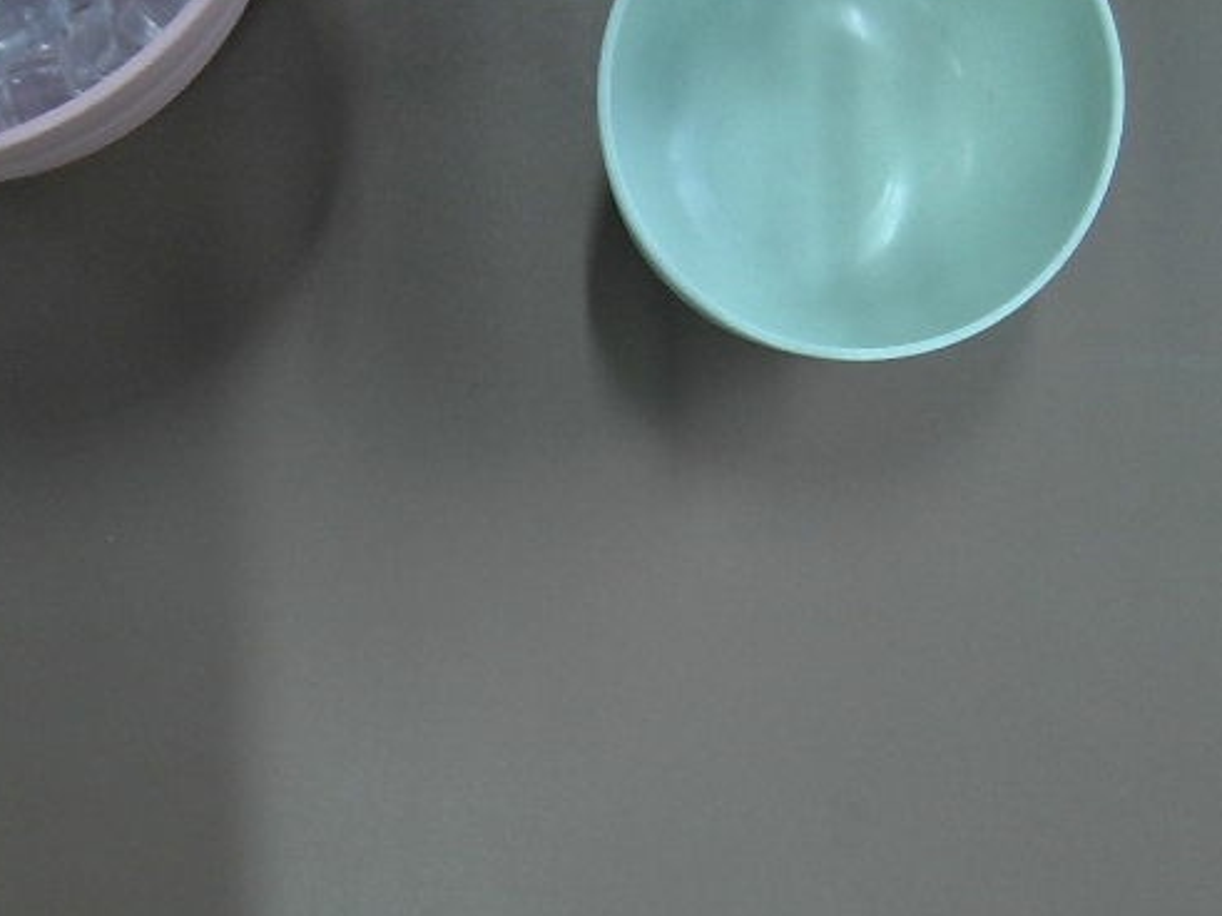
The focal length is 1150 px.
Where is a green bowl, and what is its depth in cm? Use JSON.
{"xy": [859, 158], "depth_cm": 34.8}
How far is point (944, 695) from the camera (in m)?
0.360
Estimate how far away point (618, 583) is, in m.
0.357
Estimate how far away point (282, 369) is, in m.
0.353
